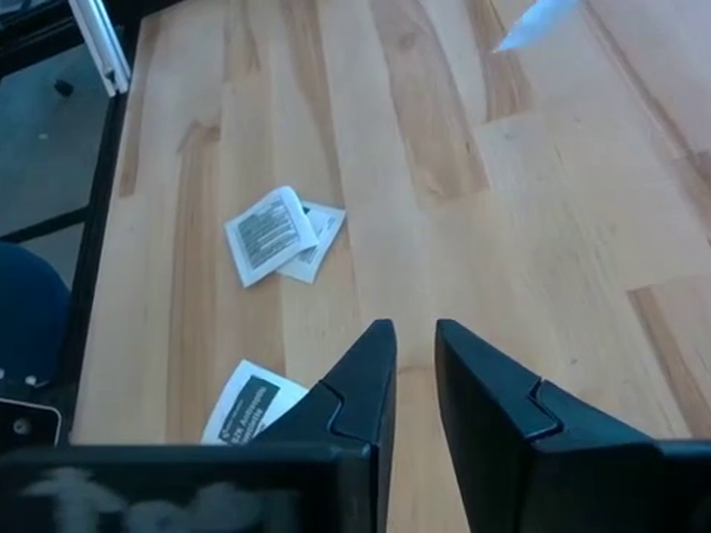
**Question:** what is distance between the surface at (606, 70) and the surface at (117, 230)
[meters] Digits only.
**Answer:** 0.348

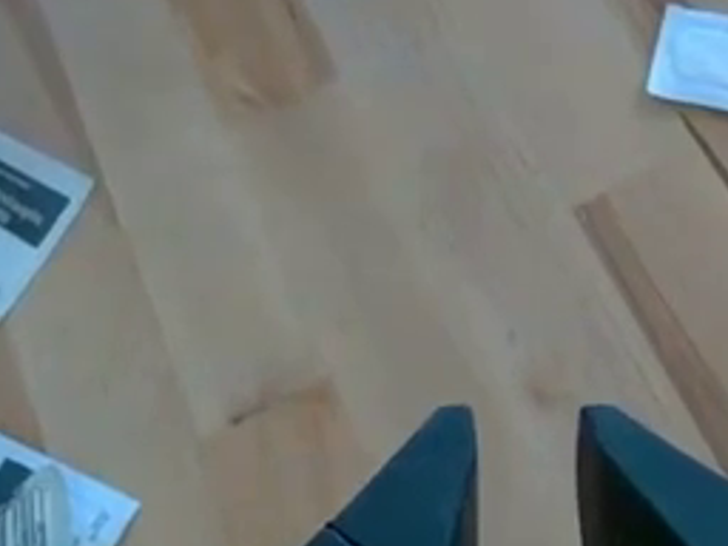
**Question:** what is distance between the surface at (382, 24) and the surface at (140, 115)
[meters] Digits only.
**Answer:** 0.088

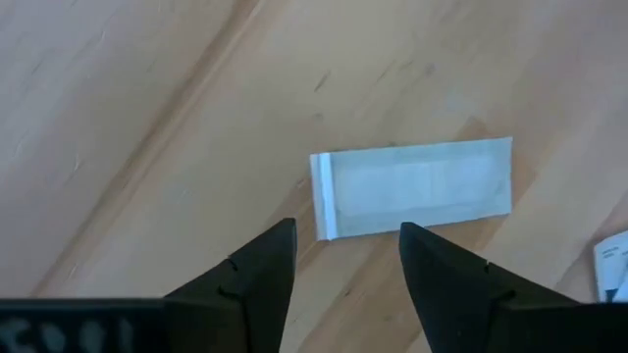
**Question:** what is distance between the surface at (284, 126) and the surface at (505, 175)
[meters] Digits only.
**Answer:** 0.102

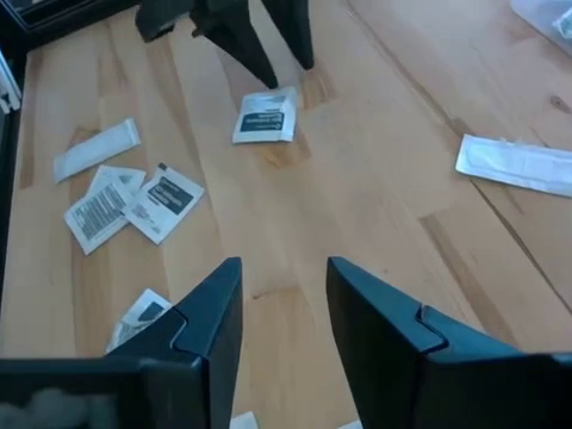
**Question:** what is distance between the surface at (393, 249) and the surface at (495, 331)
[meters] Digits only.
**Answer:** 0.071

